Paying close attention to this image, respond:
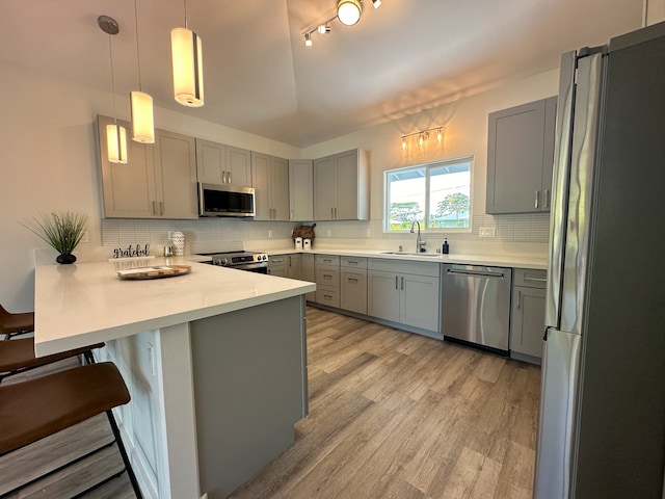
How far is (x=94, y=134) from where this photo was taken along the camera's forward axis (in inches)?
110

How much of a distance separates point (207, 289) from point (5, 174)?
8.97 ft

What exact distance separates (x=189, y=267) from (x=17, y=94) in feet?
8.07

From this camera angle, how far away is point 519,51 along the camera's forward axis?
91.1 inches

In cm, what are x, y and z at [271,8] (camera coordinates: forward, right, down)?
(213, -49, -194)

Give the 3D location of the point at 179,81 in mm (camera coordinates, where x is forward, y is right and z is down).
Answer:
(1183, -684, -749)

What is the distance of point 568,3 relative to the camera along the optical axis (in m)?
1.85

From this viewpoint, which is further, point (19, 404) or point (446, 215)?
point (446, 215)

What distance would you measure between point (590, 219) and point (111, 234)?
3905 millimetres

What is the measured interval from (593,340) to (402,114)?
340 centimetres

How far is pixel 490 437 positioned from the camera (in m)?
1.54

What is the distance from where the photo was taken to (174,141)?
3.09 metres

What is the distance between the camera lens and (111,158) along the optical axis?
6.82 feet

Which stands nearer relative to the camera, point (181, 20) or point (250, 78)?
point (181, 20)

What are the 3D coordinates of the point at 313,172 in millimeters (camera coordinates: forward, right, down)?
(4375, -318, -1279)

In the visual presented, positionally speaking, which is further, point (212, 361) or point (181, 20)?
point (181, 20)

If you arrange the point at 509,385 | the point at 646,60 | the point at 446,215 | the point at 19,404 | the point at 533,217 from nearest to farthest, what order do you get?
the point at 646,60 → the point at 19,404 → the point at 509,385 → the point at 533,217 → the point at 446,215

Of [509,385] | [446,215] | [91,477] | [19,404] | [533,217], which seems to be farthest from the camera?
[446,215]

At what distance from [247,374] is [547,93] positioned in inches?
139

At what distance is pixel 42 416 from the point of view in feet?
2.82

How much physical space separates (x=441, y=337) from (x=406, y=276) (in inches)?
29.5

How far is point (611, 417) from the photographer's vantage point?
0.80 m

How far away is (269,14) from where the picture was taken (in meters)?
2.17
